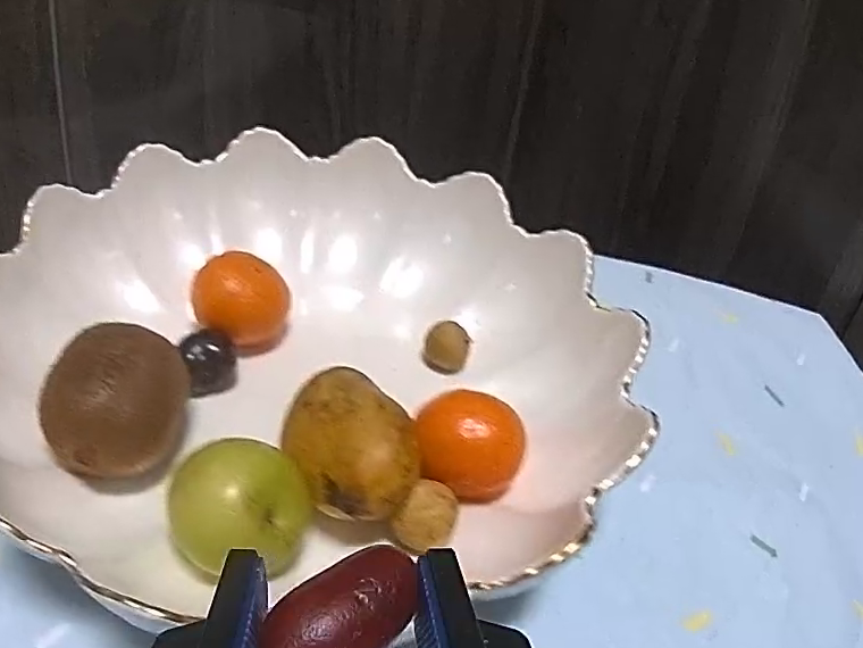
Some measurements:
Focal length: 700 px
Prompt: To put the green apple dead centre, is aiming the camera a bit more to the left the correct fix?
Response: Yes

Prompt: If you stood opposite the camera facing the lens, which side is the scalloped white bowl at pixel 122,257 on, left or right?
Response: Right

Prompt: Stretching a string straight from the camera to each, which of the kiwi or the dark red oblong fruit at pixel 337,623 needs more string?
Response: The kiwi

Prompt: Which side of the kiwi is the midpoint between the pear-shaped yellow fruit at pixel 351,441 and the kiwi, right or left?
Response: Right

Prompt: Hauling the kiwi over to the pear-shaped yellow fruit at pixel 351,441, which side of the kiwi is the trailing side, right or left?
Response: Left

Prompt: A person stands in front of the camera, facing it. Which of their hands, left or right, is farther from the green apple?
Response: Left

